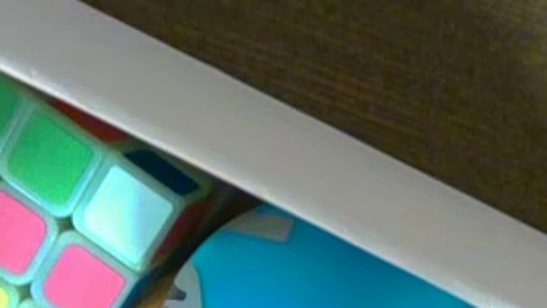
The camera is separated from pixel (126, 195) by 13.7 centimetres.
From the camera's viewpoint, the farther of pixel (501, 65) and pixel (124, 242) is pixel (501, 65).
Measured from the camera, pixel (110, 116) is 8.9 centimetres away.
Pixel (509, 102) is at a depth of 17.6 centimetres.
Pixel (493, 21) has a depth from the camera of 17.5 centimetres.
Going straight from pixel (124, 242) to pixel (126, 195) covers 1.0 centimetres.
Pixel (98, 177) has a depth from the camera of 13.8 centimetres.
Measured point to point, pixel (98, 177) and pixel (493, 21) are 10.9 centimetres apart.
